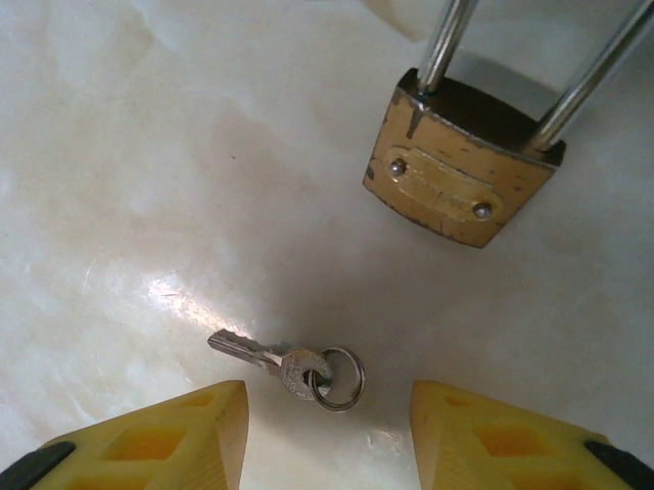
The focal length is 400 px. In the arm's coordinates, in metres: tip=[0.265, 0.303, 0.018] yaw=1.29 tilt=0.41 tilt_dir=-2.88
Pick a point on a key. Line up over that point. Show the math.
Key: pixel (268, 353)
Going straight down, the gripper lands at: (337, 384)
Error right in the image ≈ -0.018 m
Error up in the image ≈ 0.007 m
Image right, in the arm's axes = (cos(yaw), sin(yaw)) = (cos(1.29), sin(1.29)) = (0.277, 0.961)
Image up, in the arm's axes = (-sin(yaw), cos(yaw)) = (-0.961, 0.277)
Move = error right × image right + error up × image up = -0.018 × (0.277, 0.961) + 0.007 × (-0.961, 0.277) = (-0.012, -0.015) m
Target = tip + move = (0.265, 0.303) + (-0.012, -0.015) = (0.253, 0.288) m
Distance to move = √((-0.012)² + (-0.015)²) = 0.019 m
Already lined up (within 0.02 m)? 0.019 < 0.02, so yes
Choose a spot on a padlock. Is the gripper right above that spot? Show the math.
Padlock: pixel (460, 179)
Going straight down, the gripper lands at: (337, 384)
Error right in the image ≈ 0.026 m
Error up in the image ≈ 0.049 m
Image right, in the arm's axes = (cos(yaw), sin(yaw)) = (cos(1.29), sin(1.29)) = (0.277, 0.961)
Image up, in the arm's axes = (-sin(yaw), cos(yaw)) = (-0.961, 0.277)
Move = error right × image right + error up × image up = 0.026 × (0.277, 0.961) + 0.049 × (-0.961, 0.277) = (-0.040, 0.039) m
Target = tip + move = (0.265, 0.303) + (-0.040, 0.039) = (0.225, 0.342) m
Distance to move = √((-0.040)² + 0.039²) = 0.056 m
Lined up (within 0.02 m)? 0.056 ≥ 0.02, so no
